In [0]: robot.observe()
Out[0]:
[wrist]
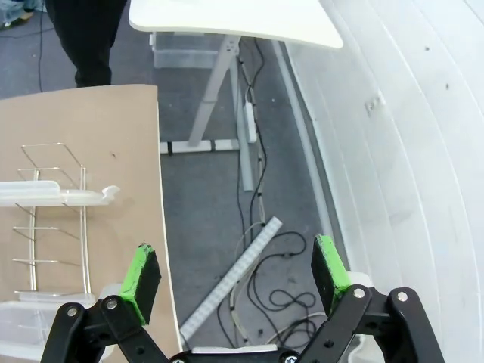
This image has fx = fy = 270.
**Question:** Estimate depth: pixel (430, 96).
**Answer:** 0.75 m

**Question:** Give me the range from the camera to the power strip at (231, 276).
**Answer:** 1.29 m

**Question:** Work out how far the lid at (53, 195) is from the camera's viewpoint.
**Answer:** 0.23 m

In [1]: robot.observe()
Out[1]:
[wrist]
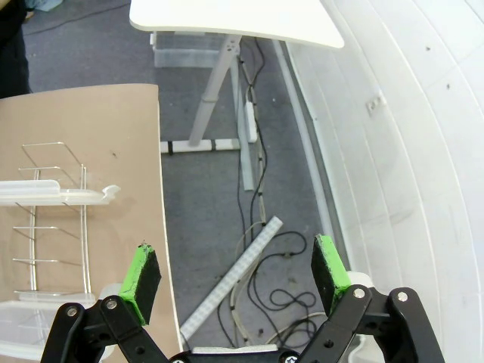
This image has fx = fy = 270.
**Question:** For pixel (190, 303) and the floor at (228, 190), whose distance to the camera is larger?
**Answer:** the floor at (228, 190)

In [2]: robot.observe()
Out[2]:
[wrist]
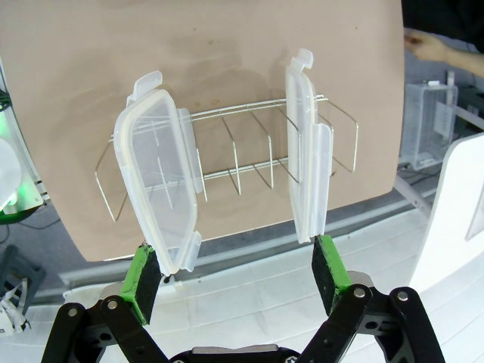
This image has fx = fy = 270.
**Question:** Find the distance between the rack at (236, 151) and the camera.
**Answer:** 0.39 m

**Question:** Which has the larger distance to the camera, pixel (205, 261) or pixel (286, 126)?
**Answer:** pixel (205, 261)

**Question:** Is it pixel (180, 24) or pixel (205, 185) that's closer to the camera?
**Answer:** pixel (180, 24)

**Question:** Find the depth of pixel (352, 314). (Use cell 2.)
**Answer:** 0.08 m

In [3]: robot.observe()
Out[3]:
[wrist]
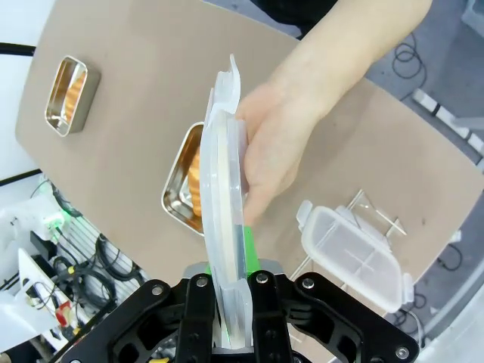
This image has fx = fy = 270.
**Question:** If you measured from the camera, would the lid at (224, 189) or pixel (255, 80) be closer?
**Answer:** the lid at (224, 189)

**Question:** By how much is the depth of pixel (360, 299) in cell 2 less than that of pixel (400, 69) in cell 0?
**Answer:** 0.76 m

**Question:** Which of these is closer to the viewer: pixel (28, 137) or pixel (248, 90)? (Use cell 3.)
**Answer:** pixel (248, 90)

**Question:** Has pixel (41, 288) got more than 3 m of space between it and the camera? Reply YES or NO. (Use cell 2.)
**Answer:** NO

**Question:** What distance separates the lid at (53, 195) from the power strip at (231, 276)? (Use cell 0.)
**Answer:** 1.16 m

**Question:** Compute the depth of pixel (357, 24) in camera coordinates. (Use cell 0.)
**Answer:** 1.02 m

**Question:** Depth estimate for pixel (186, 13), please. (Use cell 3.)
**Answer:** 0.51 m

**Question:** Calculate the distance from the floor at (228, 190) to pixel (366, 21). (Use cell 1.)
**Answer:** 1.08 m

